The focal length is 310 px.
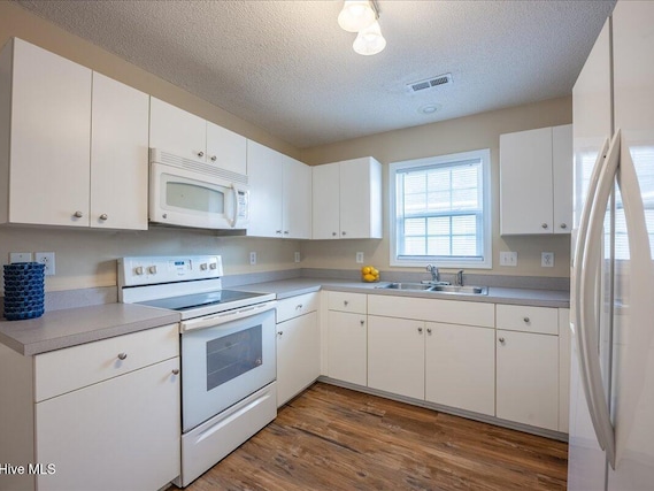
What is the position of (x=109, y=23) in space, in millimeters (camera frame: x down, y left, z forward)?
(-1188, 1165, 1634)

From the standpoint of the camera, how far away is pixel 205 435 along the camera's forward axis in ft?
5.53

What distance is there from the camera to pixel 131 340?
1373 millimetres

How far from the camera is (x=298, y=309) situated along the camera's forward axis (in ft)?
8.30

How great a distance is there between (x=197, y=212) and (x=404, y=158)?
81.3 inches

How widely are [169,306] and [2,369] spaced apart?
2.27 feet

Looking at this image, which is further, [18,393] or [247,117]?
[247,117]

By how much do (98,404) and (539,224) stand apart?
282 cm

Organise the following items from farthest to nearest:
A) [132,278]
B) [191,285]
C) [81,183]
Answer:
[191,285]
[132,278]
[81,183]

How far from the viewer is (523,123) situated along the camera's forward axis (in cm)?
263

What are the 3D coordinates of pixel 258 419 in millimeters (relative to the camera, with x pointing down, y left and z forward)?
(1148, 458, 2046)

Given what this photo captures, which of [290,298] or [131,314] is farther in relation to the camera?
[290,298]

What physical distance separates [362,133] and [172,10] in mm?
2045

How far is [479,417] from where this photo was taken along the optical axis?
7.27 ft

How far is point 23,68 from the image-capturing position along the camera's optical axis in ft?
4.23

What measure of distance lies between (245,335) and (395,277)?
165 cm

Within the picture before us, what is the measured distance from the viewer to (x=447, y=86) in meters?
2.32

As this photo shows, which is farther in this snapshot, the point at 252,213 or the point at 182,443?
the point at 252,213

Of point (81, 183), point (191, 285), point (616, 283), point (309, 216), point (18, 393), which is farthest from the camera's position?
point (309, 216)

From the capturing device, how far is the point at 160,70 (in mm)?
2076

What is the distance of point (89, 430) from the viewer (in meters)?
1.23

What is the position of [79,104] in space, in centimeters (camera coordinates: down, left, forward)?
(-68, 119, 146)

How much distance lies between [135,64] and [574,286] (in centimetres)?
261
